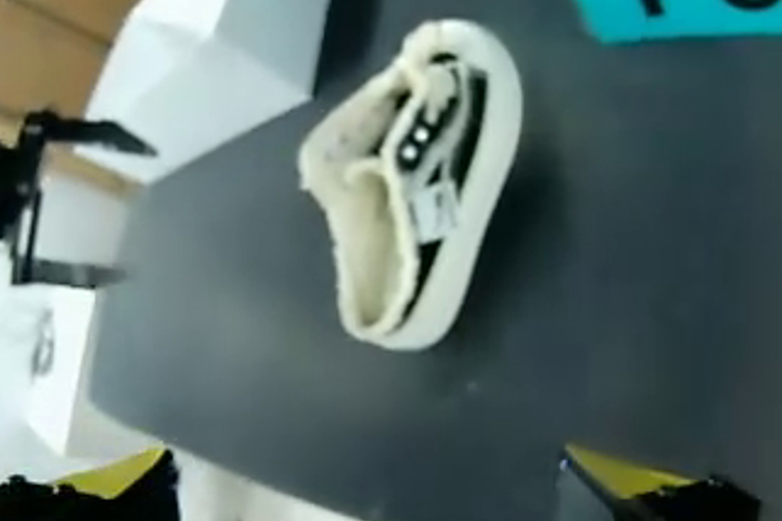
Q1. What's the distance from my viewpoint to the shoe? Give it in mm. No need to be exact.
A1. 310 mm

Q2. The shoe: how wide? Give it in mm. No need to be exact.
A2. 146 mm

